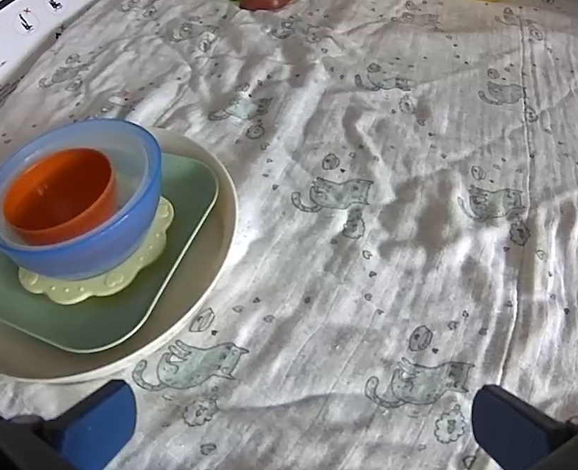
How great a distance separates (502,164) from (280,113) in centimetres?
15.8

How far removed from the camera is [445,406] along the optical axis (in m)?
0.225

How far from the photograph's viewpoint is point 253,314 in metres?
0.260

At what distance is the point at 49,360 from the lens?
231 millimetres

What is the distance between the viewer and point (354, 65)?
16.19 inches

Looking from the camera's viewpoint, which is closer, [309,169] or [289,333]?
[289,333]

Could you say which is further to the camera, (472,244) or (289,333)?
(472,244)

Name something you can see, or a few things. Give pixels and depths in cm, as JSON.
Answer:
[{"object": "cloth-covered counter", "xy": [493, 220], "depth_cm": 29.8}]

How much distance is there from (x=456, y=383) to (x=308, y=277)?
0.309ft

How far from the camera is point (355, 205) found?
12.23 inches

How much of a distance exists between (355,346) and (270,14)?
0.339m

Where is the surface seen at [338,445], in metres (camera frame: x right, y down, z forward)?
(0.021, 0.090, 0.212)

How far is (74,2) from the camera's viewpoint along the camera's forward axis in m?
0.535

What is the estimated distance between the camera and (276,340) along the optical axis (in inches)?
9.80

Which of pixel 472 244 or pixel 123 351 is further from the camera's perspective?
pixel 472 244

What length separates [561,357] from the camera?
0.789 ft

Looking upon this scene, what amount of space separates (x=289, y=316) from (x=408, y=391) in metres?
0.070

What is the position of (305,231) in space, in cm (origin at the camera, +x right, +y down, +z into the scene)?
(0.9, -0.2, 29.8)
